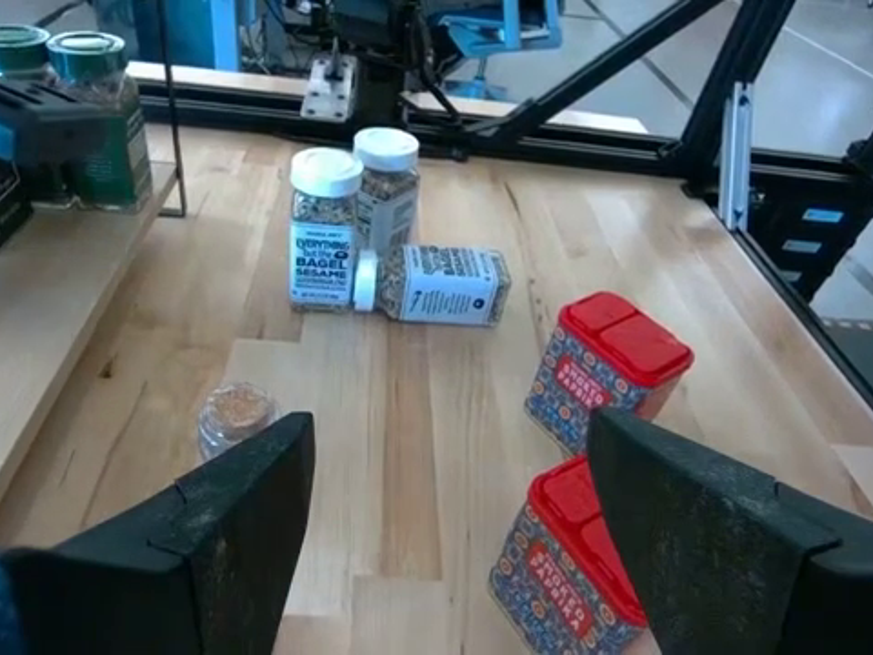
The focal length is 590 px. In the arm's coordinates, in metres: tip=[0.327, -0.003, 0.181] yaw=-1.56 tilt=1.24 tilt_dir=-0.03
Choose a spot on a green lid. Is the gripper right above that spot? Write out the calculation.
Green lid: pixel (86, 53)
Spot straight below the gripper: below the picture
Error right in the picture ≈ -0.190 m
Error up in the picture ≈ 0.302 m
Picture right, in the arm's axes = (cos(yaw), sin(yaw)) = (cos(-1.56), sin(-1.56)) = (0.011, -1.000)
Picture up, in the arm's axes = (-sin(yaw), cos(yaw)) = (1.000, 0.011)
Move = error right * picture right + error up * picture up = -0.190 * (0.011, -1.000) + 0.302 * (1.000, 0.011) = (0.300, 0.193) m
Target = tip + move = (0.327, -0.003) + (0.300, 0.193) = (0.627, 0.190) m
Length of the move = sqrt(0.300^2 + 0.193^2) = 0.357 m
Lined up (within 0.02 m)? 0.357 >= 0.02, so no
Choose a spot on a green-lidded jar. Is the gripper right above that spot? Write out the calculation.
Green-lidded jar: pixel (110, 179)
Spot straight below the gripper: below the picture
Error right in the picture ≈ -0.191 m
Error up in the picture ≈ 0.302 m
Picture right, in the arm's axes = (cos(yaw), sin(yaw)) = (cos(-1.56), sin(-1.56)) = (0.011, -1.000)
Picture up, in the arm's axes = (-sin(yaw), cos(yaw)) = (1.000, 0.011)
Move = error right * picture right + error up * picture up = -0.191 * (0.011, -1.000) + 0.302 * (1.000, 0.011) = (0.300, 0.194) m
Target = tip + move = (0.327, -0.003) + (0.300, 0.194) = (0.627, 0.191) m
Length of the move = sqrt(0.300^2 + 0.194^2) = 0.357 m
Lined up (within 0.02 m)? 0.357 >= 0.02, so no
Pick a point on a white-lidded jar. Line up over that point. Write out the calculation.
White-lidded jar: pixel (384, 144)
Spot straight below the gripper: below the picture
Error right in the picture ≈ -0.008 m
Error up in the picture ≈ 0.320 m
Picture right, in the arm's axes = (cos(yaw), sin(yaw)) = (cos(-1.56), sin(-1.56)) = (0.011, -1.000)
Picture up, in the arm's axes = (-sin(yaw), cos(yaw)) = (1.000, 0.011)
Move = error right * picture right + error up * picture up = -0.008 * (0.011, -1.000) + 0.320 * (1.000, 0.011) = (0.320, 0.012) m
Target = tip + move = (0.327, -0.003) + (0.320, 0.012) = (0.647, 0.009) m
Length of the move = sqrt(0.320^2 + 0.012^2) = 0.320 m
Lined up already (within 0.02 m)? 0.320 >= 0.02, so no
